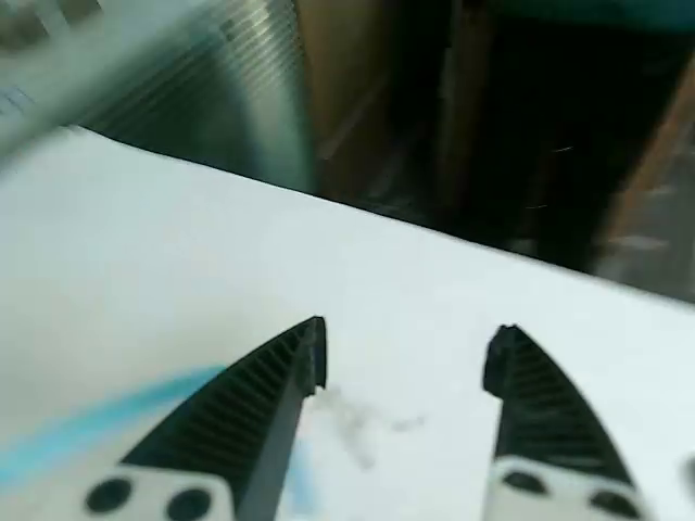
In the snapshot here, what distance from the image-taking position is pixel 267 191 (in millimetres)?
591

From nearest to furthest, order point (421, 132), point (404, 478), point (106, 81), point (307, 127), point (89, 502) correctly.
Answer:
point (89, 502) → point (404, 478) → point (106, 81) → point (307, 127) → point (421, 132)

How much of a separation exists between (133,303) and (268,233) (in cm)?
15.4

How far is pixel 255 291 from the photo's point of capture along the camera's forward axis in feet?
1.601

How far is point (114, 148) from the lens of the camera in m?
0.657

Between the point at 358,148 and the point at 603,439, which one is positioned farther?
the point at 358,148

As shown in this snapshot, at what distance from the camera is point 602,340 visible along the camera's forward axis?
43.4 centimetres

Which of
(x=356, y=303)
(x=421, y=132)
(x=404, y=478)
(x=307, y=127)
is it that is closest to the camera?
(x=404, y=478)

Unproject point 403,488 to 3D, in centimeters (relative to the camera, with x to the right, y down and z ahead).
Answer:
(3.4, 16.8, 36.0)

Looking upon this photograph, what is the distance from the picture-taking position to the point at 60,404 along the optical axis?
41.5cm

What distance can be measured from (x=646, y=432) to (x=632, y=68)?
681 mm

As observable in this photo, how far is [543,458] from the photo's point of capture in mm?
85

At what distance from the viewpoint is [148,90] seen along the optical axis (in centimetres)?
81.3

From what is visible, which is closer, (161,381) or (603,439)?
(603,439)

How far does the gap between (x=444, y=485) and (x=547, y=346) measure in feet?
0.506

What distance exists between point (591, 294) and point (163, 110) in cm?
74.4

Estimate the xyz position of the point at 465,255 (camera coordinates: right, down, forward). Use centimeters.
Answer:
(11.2, -0.5, 50.7)

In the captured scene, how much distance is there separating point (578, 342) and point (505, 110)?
70.3cm

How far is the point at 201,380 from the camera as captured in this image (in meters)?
0.425

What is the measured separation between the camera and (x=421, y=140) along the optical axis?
1825mm

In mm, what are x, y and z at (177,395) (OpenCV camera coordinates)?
(-153, 115, 417)

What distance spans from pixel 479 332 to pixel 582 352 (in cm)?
8.8
